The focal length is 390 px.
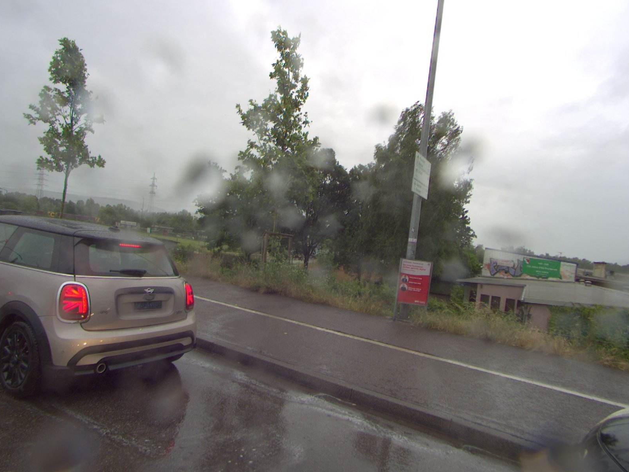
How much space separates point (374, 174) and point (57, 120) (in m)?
24.0

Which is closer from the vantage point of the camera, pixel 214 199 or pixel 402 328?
pixel 402 328

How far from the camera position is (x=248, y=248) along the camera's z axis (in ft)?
155

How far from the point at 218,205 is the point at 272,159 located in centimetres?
3591

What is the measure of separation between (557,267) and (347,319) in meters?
50.7

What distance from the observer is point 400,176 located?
34.3 m

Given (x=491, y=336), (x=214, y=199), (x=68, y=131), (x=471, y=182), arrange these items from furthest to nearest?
(x=214, y=199), (x=471, y=182), (x=68, y=131), (x=491, y=336)

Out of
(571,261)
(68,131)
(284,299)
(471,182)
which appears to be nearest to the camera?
(284,299)

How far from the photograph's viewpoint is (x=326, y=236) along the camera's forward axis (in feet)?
128

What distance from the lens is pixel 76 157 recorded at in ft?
55.5

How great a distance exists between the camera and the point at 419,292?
8.09 metres

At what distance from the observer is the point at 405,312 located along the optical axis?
26.9 feet

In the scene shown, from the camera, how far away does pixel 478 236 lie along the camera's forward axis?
52706 millimetres

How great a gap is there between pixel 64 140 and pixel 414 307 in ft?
52.5

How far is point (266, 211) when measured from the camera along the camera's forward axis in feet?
130

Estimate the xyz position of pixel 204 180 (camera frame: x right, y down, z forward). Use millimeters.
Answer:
(-12592, -6116, 44001)

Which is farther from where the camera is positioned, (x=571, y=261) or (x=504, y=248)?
(x=504, y=248)

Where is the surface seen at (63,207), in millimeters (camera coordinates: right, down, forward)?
(-11104, -1220, 16687)

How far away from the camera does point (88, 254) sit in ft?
11.0

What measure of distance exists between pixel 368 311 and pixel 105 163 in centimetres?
1382

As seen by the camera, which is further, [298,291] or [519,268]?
[519,268]

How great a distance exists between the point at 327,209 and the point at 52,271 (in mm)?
37251

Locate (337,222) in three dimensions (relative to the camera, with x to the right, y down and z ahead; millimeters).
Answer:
(2306, -1263, 39373)
